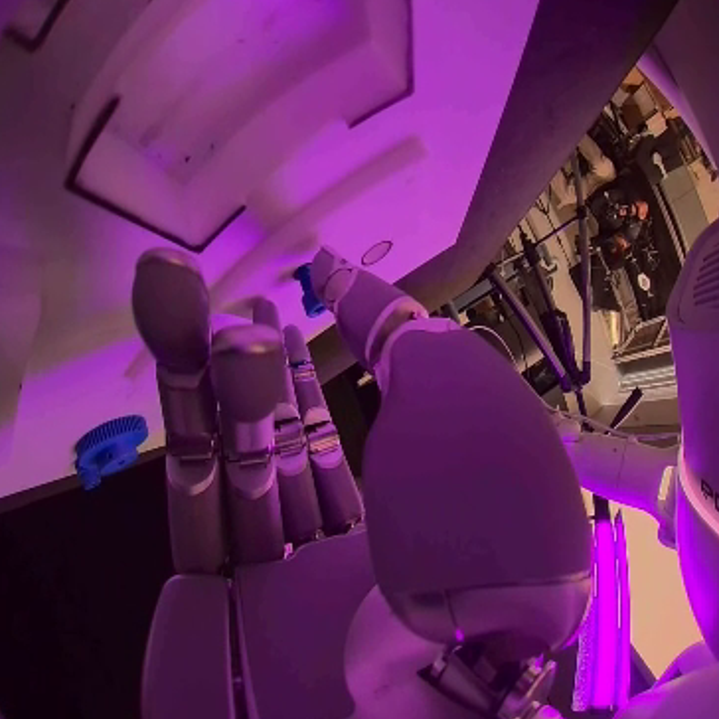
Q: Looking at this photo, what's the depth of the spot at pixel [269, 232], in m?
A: 0.104 metres
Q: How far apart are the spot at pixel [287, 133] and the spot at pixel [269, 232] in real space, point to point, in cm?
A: 5.3 centimetres
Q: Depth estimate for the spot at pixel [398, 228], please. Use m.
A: 0.162 metres
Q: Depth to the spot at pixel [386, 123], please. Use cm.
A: 8.5 centimetres
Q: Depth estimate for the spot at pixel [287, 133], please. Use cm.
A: 5.5 centimetres
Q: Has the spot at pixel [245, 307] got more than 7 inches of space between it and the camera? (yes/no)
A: no
